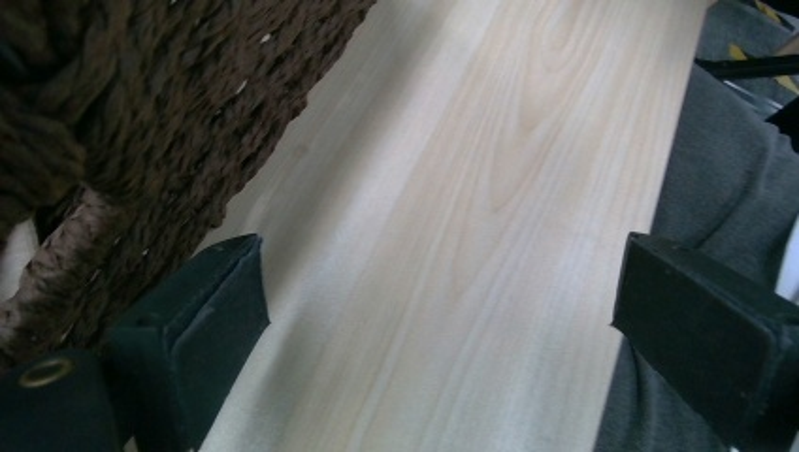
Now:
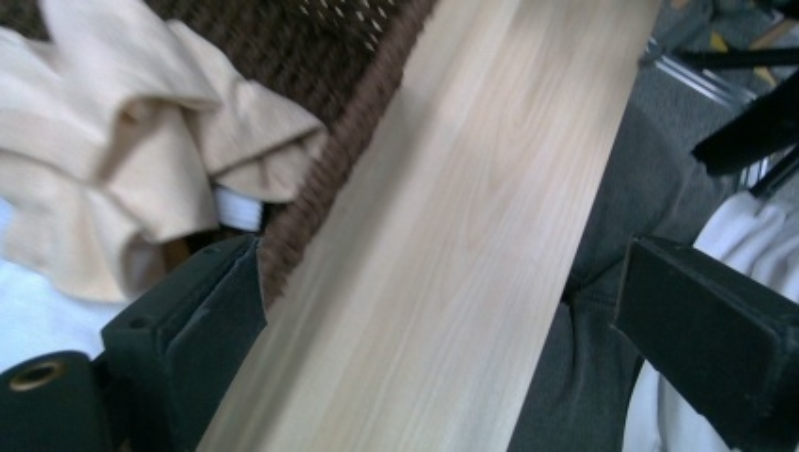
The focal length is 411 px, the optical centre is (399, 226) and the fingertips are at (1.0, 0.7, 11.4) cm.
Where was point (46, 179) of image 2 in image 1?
out of view
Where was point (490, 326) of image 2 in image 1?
[532, 331]
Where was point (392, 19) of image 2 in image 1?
out of view
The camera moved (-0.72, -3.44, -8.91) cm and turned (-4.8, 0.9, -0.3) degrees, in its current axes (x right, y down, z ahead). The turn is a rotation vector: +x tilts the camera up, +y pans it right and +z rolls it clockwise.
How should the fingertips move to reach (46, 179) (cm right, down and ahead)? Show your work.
In image 1: out of view, so can't triangulate
Estimated depth ≈ 17.0 cm
Right of the camera ≈ -14.8 cm
Down from the camera ≈ -2.0 cm
From the fingertips = (right, down, depth) - fingertips = (-14.8, -2.0, 17.0) - (1.0, 0.7, 11.4) = (-15.8, -2.7, 5.6) cm
Is that point where the fingertips would close? no
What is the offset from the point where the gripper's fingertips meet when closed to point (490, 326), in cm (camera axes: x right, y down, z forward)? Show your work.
In image 1: (532, 331)
Lens distortion: small
Without the rotation = (532, 331) rotated by (4.8, -0.9, 0.3) degrees = (522, 295)
Shift in x = 522 - 490 = 32 px
Pixels from centre = 522 - 399 = 123 px
Depth = (focal length · move right - pixels from centre · move ahead) / shift = (411 · (-0.72) - 123 · (-8.91)) / 32 = (-295.92 - (-1095.93)) / 32 = 800.01 / 32 = 25.0 cm
Right of the camera = (x - centre x) · depth / focal length = (490 - 399) · 25.0 / 411 = 5.5 cm
Down from the camera = (y - centre y) · depth / focal length = (326 - 226) · 25.0 / 411 = 6.1 cm
From the fingertips = (right, down, depth) - fingertips = (5.5, 6.1, 25.0) - (1.0, 0.7, 11.4) = (4.5, 5.4, 13.6) cm
Is that point where the fingertips would close? no
